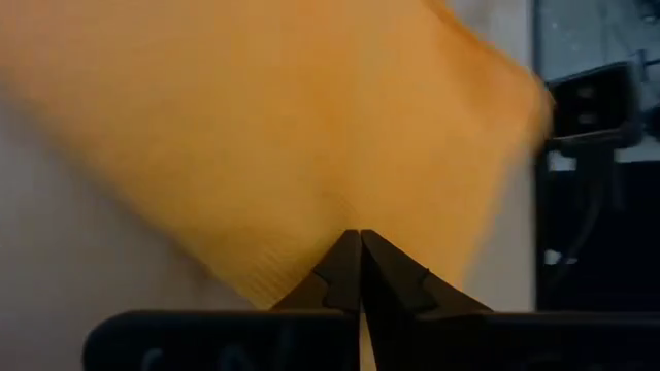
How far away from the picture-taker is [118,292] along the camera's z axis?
0.07 meters

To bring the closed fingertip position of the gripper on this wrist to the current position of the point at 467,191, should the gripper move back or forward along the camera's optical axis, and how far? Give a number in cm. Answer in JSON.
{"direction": "forward", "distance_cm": 5.4}

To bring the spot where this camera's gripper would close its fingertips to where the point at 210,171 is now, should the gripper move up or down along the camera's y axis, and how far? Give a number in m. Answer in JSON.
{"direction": "up", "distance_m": 0.024}

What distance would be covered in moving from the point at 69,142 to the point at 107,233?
0.070ft

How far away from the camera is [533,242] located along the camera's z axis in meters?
0.20

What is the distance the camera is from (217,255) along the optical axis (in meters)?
0.09

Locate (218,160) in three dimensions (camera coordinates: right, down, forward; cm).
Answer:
(-3.2, -0.8, 9.3)

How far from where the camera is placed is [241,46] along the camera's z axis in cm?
10.1

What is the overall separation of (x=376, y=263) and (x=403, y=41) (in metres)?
0.11

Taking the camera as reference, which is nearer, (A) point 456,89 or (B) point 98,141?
(B) point 98,141

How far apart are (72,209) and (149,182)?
0.053ft

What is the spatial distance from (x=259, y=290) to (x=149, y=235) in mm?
33

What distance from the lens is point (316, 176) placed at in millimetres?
115

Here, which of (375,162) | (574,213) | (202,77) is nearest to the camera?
(202,77)

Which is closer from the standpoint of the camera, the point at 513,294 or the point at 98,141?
the point at 98,141

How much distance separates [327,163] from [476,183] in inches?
3.53

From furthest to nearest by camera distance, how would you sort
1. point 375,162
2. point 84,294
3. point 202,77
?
point 375,162 → point 202,77 → point 84,294

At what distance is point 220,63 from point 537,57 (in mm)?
248

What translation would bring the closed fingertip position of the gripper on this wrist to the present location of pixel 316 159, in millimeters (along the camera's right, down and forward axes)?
(-16, -29, 6)

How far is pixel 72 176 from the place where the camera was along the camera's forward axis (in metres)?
0.07

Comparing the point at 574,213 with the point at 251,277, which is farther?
the point at 574,213

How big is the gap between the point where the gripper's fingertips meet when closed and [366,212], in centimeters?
2.0

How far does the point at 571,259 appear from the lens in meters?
0.21

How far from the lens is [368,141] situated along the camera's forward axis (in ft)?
0.44

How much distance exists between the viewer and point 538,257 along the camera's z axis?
205mm

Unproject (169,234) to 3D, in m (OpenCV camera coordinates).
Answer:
(-0.040, 0.011, 0.081)

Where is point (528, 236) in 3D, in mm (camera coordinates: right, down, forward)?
(117, 28, 199)
